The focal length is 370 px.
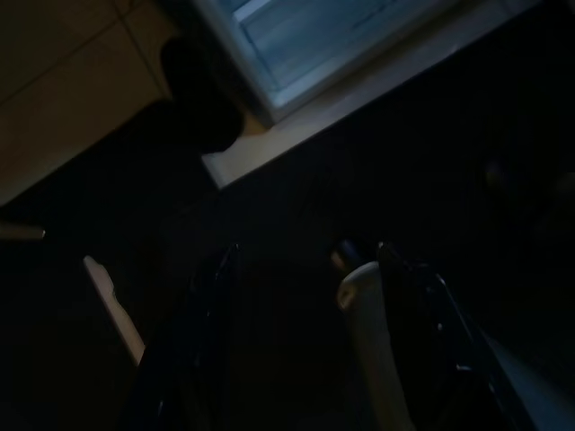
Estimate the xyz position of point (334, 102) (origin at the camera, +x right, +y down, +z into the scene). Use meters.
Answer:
(0.072, -0.187, 0.613)

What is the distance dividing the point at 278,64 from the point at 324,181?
8.37 inches

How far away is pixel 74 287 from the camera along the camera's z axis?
25.55 inches

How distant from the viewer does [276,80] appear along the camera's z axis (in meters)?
0.515

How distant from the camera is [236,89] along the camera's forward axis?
0.465 metres

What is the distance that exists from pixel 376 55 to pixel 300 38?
17.7 cm

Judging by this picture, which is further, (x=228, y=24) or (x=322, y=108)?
(x=322, y=108)

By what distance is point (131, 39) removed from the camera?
642 mm

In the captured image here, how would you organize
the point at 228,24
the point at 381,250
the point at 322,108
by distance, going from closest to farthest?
the point at 381,250, the point at 228,24, the point at 322,108

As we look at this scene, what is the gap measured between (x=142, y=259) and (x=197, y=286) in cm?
61.4

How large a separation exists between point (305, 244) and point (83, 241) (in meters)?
0.394

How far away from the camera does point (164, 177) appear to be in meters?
0.641

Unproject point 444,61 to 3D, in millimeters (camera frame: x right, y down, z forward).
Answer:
(249, -249, 595)

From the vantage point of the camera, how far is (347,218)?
0.618 metres

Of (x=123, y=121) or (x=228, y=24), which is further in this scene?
(x=123, y=121)

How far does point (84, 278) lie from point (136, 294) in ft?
0.326

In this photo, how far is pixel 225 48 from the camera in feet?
1.146

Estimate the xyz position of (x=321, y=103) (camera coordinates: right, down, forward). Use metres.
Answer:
(0.050, -0.186, 0.615)

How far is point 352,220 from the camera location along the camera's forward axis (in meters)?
0.618

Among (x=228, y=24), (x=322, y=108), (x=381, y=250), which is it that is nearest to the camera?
(x=381, y=250)

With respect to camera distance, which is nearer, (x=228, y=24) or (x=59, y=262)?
(x=228, y=24)

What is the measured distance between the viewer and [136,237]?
25.32 inches

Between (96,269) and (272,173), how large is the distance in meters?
0.355
